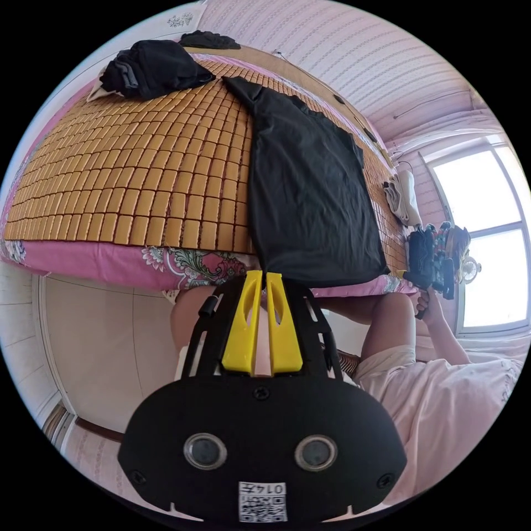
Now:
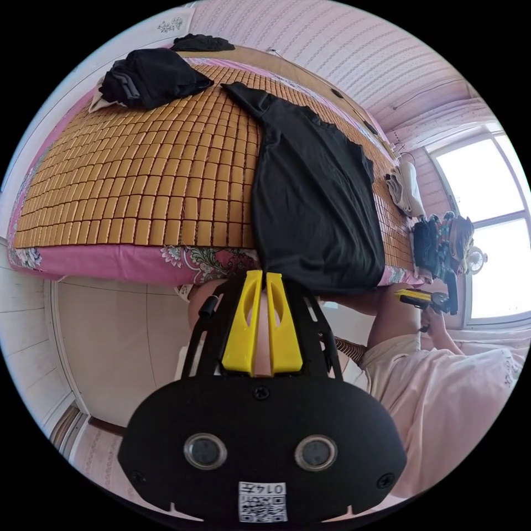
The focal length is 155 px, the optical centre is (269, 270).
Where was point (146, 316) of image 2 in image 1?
[132, 318]
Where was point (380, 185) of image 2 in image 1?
[378, 192]
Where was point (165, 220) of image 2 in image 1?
[148, 217]
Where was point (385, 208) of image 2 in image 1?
[382, 216]
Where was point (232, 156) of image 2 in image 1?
[227, 151]
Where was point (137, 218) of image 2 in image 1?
[118, 214]
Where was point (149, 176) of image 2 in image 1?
[136, 168]
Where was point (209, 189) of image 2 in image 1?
[200, 185]
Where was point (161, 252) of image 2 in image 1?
[142, 253]
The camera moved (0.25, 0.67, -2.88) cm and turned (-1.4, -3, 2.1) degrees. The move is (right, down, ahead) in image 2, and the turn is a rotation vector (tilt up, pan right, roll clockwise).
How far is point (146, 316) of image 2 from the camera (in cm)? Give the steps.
Same point in image 1: (132, 318)
Lens distortion: too large to triangulate
Estimated depth ≈ 60.6 cm
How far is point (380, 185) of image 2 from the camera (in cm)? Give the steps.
Same point in image 1: (378, 192)
Lens distortion: too large to triangulate
Estimated depth ≈ 60.3 cm
